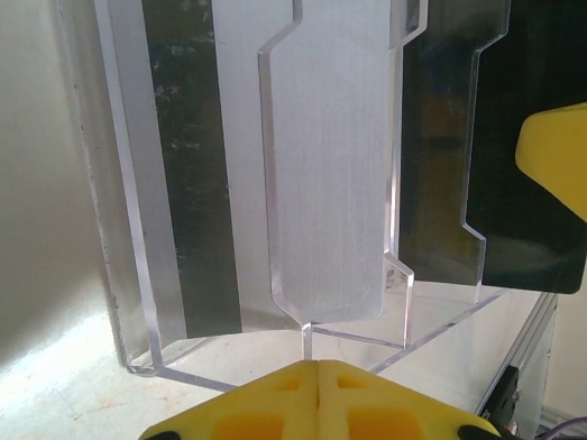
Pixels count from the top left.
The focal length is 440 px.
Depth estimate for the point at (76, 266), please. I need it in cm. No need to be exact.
~10 cm
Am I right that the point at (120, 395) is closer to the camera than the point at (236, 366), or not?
Yes
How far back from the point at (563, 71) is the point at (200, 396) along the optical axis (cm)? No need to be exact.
~2 cm
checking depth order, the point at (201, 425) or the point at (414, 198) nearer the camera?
The point at (201, 425)
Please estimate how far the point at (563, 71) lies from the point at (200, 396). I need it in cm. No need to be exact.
~14 cm
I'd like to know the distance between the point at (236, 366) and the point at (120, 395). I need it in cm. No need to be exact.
~4 cm
